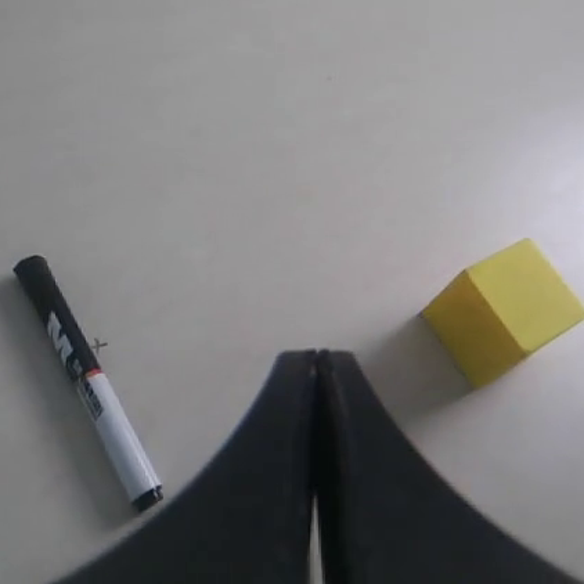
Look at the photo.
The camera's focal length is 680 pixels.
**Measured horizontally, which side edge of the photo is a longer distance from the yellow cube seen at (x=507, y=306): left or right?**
left

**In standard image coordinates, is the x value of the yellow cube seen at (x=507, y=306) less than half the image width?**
no

